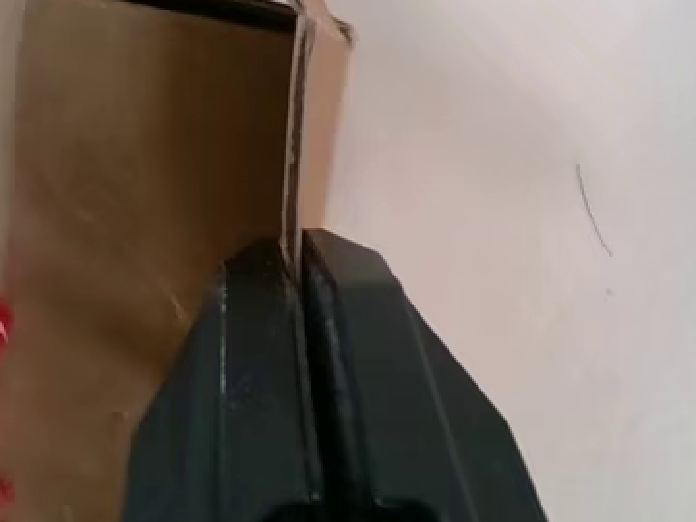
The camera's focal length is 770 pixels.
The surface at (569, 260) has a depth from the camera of 14.7 centimeters.
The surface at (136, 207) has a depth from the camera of 11.1 centimeters.
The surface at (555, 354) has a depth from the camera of 15.1 centimeters.
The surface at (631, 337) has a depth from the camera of 14.6 centimeters.
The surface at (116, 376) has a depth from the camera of 11.6 centimeters.
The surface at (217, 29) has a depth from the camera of 10.0 centimeters.
